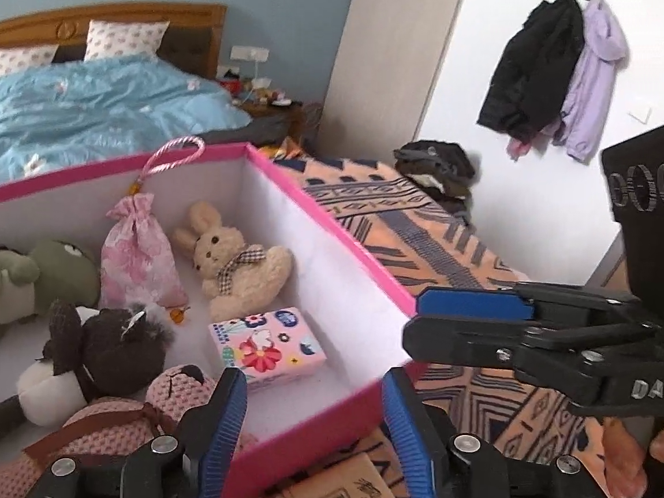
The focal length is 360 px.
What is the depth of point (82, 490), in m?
0.058
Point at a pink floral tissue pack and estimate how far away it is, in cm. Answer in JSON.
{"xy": [273, 346], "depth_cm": 24.3}
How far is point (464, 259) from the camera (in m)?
0.457
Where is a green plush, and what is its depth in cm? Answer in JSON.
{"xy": [55, 273], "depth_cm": 20.8}
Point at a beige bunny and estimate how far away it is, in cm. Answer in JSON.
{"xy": [244, 278], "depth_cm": 27.5}
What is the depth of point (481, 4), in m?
1.175
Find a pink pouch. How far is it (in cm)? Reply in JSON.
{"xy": [138, 266], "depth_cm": 25.4}
